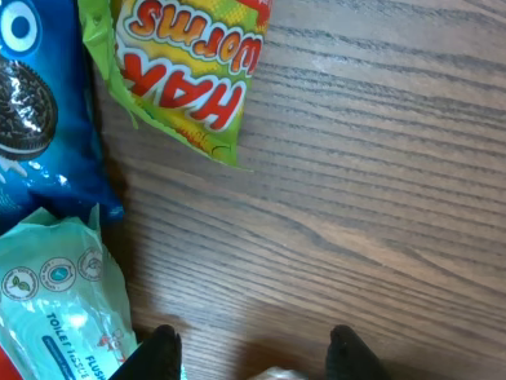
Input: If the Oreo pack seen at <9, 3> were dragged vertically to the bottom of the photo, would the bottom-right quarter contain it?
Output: no
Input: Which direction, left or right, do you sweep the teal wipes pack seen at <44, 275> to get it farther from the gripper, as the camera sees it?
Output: left
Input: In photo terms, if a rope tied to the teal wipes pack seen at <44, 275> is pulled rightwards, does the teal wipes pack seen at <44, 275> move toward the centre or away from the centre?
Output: toward the centre
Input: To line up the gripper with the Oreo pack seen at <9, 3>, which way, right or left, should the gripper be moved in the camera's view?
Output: left
